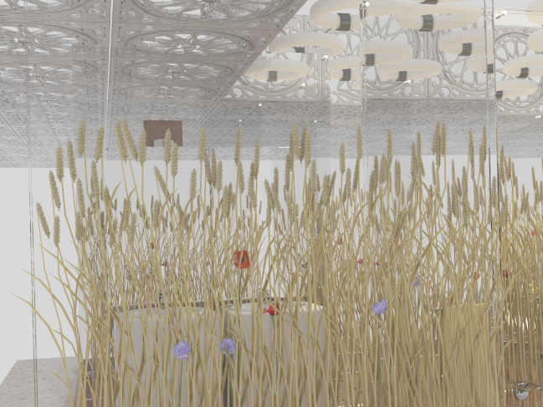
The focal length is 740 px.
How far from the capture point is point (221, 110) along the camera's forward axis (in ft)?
9.00

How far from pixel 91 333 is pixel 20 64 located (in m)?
4.46

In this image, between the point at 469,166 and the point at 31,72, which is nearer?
the point at 31,72

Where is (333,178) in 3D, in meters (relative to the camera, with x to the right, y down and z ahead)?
(0.24, -0.10, 2.83)

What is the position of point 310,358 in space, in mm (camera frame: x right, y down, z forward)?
(148, 584, 2777)

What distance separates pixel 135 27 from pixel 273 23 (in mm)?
506

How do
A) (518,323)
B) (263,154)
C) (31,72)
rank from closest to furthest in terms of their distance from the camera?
(31,72), (263,154), (518,323)

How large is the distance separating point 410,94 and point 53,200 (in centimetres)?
140

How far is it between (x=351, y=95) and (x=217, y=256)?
0.81 metres

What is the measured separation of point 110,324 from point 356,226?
0.98m

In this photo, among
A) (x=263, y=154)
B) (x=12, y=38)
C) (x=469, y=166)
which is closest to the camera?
(x=263, y=154)

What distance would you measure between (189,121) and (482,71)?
1.21 m

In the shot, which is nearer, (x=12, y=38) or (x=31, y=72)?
(x=31, y=72)

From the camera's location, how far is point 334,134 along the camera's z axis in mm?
2837

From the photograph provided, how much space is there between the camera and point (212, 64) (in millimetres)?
2744

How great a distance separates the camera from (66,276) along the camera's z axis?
2.60 m

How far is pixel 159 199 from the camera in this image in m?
2.68

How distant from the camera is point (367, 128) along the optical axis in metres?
2.87

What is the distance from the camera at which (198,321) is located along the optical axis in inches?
106

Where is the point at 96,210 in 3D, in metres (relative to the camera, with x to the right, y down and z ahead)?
(-0.61, 0.02, 2.63)

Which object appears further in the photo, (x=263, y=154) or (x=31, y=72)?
(x=263, y=154)

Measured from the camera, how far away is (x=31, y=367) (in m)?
8.62

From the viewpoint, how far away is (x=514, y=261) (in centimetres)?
437
